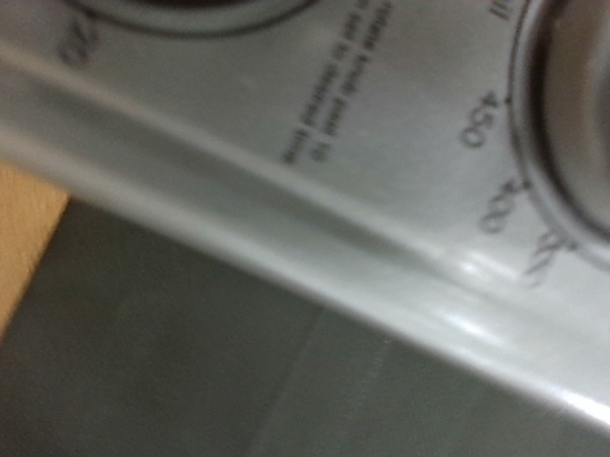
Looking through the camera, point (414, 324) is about 6.5 cm away.
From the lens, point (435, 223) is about 6.4 cm away.
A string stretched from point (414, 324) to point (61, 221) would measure 39.3 cm.
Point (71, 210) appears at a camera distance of 41.1 cm.
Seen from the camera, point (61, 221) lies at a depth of 41.0 cm.
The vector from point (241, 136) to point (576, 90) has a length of 3.5 cm.
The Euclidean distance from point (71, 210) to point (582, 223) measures 39.8 cm.
